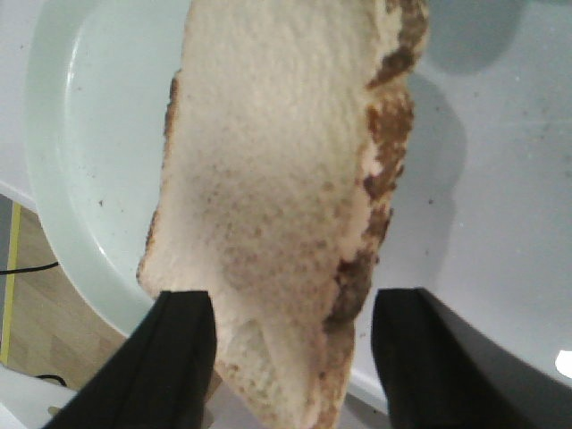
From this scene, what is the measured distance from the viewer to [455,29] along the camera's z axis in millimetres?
143

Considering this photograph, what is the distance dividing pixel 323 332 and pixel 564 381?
79 millimetres

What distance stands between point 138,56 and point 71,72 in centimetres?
4.5

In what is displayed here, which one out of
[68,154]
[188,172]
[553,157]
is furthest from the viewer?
[68,154]

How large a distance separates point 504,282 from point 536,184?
33 mm

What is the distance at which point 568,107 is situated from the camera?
5.08 inches

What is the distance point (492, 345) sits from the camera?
85 mm

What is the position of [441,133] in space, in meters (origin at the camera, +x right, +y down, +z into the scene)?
(0.052, -0.023, 0.147)

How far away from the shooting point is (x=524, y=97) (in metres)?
0.135

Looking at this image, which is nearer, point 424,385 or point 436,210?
point 424,385

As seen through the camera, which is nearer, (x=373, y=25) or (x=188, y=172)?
(x=373, y=25)

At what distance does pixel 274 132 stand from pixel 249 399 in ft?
0.277

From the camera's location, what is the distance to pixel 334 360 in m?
0.120

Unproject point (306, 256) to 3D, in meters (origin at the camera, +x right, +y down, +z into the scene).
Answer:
(0.006, 0.015, 0.123)

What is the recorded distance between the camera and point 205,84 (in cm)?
15.2

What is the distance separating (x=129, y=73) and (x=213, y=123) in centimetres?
8.6

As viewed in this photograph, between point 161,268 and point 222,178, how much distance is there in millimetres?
56

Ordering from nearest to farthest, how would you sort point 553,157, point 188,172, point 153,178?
1. point 553,157
2. point 188,172
3. point 153,178

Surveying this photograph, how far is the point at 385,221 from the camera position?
0.114m

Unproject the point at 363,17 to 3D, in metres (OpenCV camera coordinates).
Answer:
(0.019, -0.044, 0.104)

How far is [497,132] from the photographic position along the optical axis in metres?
0.139

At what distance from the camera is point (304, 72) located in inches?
4.68

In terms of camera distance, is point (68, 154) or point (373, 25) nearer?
point (373, 25)
